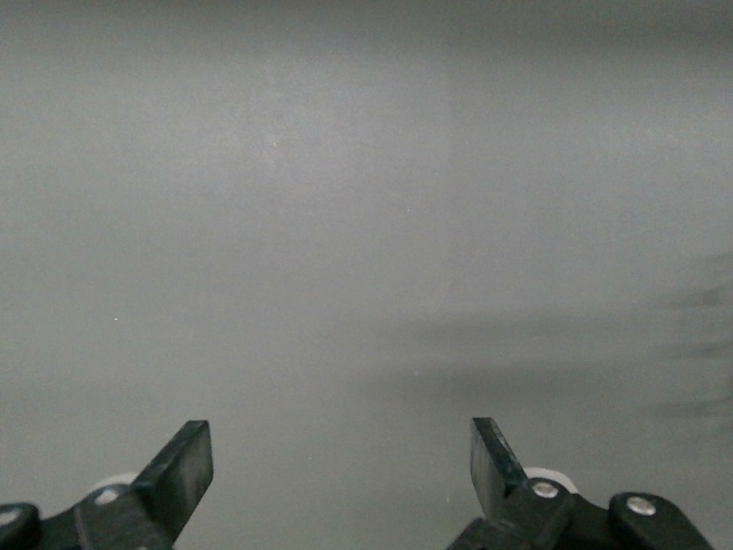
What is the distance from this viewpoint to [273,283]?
554mm

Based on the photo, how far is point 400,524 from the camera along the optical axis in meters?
0.600

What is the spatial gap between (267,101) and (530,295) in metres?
0.396

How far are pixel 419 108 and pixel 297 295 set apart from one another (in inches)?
10.58

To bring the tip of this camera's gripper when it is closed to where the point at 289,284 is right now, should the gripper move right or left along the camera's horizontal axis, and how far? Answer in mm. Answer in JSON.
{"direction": "left", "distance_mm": 90}

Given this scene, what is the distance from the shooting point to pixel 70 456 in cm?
59.3

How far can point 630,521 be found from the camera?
92 mm

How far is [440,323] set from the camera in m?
0.558

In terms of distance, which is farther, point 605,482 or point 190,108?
point 605,482

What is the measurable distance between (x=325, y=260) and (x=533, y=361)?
29.2 cm

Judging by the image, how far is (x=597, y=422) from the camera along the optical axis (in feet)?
1.882

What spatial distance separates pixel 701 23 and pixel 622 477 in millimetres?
561

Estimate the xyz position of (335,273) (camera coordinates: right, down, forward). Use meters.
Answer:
(-0.043, -0.008, 0.551)

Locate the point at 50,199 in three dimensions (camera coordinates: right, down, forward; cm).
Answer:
(-39.4, -9.9, 54.3)

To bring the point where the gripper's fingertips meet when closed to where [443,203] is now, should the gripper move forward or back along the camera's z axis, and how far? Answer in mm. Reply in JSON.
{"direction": "forward", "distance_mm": 372}

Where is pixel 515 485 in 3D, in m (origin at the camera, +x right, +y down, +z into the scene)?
(0.037, 0.052, 0.113)

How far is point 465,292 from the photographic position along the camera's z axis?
0.552m

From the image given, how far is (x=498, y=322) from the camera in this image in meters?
0.557

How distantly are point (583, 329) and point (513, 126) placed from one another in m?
0.265

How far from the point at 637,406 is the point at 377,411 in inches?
13.26

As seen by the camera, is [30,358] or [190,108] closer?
[190,108]

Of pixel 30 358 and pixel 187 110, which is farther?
pixel 30 358

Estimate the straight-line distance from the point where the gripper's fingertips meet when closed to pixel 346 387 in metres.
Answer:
0.416

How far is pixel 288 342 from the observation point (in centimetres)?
56.5

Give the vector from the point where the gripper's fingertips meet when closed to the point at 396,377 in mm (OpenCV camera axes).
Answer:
(45, 63, 405)
